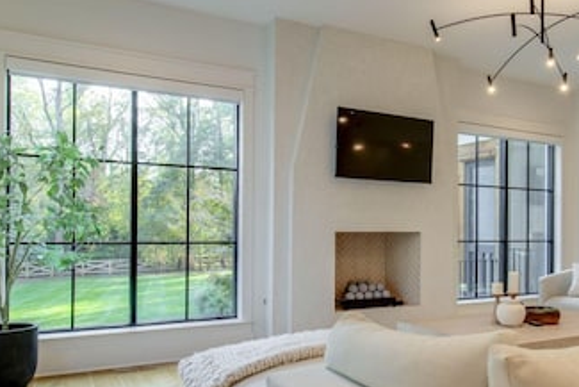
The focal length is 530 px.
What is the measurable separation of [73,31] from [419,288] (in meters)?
3.76

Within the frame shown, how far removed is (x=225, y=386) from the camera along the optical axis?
216cm

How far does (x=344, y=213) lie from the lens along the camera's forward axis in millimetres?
4957

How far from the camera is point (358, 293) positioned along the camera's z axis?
5160 millimetres

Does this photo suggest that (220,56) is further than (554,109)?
No

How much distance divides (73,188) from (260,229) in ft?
5.26

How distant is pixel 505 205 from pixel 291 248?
3.12 metres

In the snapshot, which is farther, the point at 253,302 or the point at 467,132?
the point at 467,132

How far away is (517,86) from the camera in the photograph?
20.4 ft

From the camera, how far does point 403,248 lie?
5445mm

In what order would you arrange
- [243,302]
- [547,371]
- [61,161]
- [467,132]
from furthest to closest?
[467,132] → [243,302] → [61,161] → [547,371]

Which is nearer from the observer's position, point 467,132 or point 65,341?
point 65,341

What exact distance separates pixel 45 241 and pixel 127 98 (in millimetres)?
1312

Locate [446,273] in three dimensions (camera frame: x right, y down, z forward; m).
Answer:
(1.68, 0.86, 5.36)

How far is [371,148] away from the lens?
4.99 m

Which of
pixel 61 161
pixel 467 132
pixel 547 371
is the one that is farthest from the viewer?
pixel 467 132

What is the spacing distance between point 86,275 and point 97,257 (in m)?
0.17

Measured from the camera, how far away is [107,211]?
15.0 feet

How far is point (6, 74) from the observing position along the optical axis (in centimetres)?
421

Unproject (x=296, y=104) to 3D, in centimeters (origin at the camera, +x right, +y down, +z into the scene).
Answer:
(9, -80, 488)

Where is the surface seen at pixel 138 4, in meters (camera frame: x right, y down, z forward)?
(-1.19, -1.52, 4.62)

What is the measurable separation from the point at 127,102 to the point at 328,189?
185 cm

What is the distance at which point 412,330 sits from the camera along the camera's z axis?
3.35 metres
